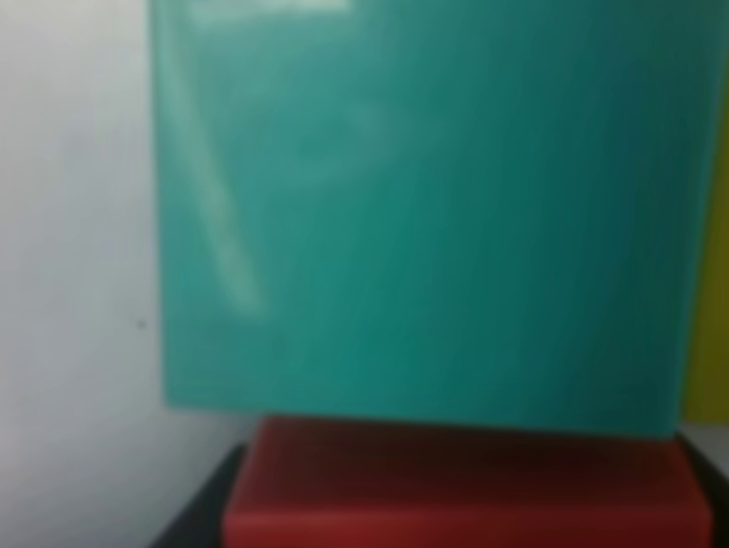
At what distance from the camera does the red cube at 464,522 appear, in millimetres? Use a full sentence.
In this image, the depth of the red cube at 464,522 is roughly 85 mm.
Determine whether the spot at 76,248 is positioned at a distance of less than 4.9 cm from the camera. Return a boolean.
false
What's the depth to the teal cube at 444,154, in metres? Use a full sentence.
The teal cube at 444,154 sits 0.074 m from the camera.
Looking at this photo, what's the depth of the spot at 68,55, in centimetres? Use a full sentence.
The range from the camera to the spot at 68,55 is 10.0 cm.
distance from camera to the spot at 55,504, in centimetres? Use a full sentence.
The distance from the camera to the spot at 55,504 is 10.5 cm.
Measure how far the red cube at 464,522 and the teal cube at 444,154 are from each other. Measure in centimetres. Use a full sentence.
The 3D distance between the red cube at 464,522 and the teal cube at 444,154 comes to 3.2 cm.
